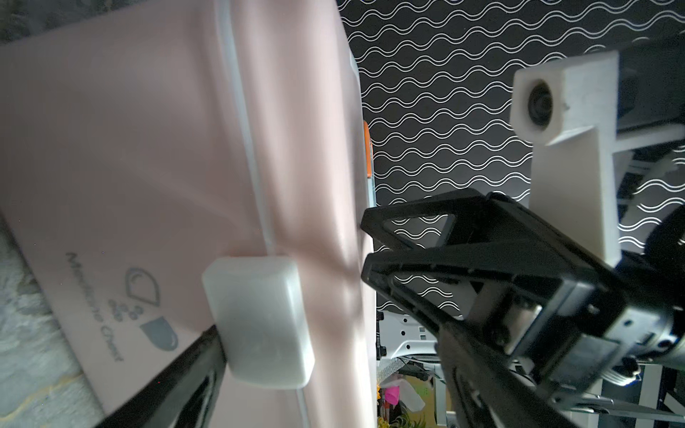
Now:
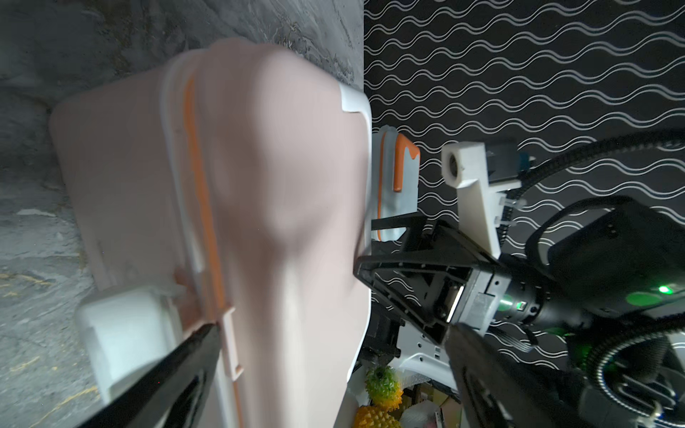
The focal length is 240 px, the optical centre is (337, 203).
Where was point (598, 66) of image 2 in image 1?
[498, 63]
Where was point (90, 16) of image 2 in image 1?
out of view
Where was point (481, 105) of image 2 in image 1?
[414, 98]
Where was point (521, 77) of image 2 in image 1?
[443, 72]
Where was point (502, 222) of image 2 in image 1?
moved
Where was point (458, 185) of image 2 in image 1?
moved
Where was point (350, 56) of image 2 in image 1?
hidden
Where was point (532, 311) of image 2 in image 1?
moved
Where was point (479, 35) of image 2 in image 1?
[405, 35]
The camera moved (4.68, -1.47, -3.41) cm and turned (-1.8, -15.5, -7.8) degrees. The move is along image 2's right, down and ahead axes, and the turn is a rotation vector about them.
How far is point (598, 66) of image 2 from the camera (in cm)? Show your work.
Match in image 1: (498, 63)
Lens distortion: small, but non-square pixels can throw off triangulation
Depth ≈ 46.1 cm
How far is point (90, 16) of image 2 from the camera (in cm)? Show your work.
Match in image 1: out of view, so can't triangulate
Depth ≈ 15.4 cm
